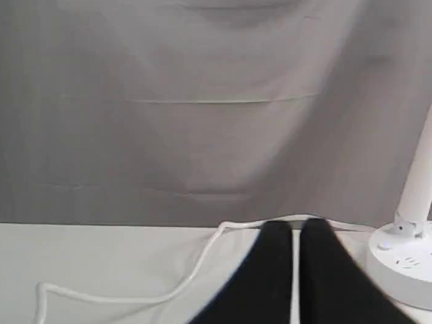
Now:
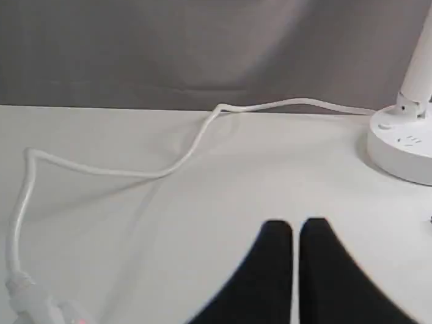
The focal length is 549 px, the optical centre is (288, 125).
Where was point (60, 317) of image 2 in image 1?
out of view
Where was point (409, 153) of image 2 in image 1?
[408, 276]
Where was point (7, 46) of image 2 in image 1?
[16, 153]
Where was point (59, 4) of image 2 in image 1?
[69, 113]
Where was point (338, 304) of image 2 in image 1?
on the gripper
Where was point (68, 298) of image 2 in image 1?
out of view
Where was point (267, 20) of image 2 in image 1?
[269, 126]
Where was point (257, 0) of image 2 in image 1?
[259, 108]
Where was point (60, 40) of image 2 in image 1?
[68, 146]
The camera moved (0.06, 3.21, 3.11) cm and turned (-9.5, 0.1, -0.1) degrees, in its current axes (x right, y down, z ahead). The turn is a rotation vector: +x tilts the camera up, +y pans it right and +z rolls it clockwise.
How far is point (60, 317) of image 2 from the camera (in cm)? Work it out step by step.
Same point in image 1: out of view, so can't triangulate
Depth by eye ≈ 32.0 cm
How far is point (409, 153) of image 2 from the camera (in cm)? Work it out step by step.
Same point in image 1: (408, 276)
Lens distortion: small
Corrected for the turn = (408, 276) rotated by (9.5, -0.1, 0.1) degrees = (403, 182)
Disparity in y = 182 - 153 = 29 px
Pixels from centre = 182 - 125 = 57 px
Depth = (focal length * move down - pixels from centre * move ahead) / disparity = (549 * 3.21 - 57 * 3.11) / 29 = (1762.29 - 177.27) / 29 = 1585.02 / 29 = 54.7 cm
